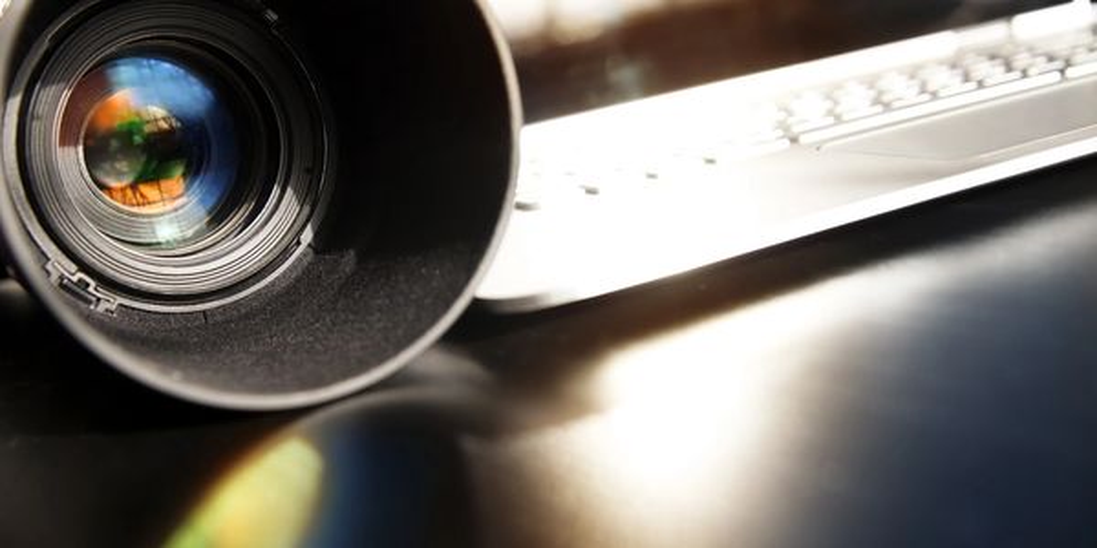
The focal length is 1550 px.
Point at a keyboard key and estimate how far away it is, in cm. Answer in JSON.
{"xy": [927, 108], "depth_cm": 48.8}
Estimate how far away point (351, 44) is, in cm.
40.8
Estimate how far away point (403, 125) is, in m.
0.41
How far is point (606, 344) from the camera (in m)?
0.41
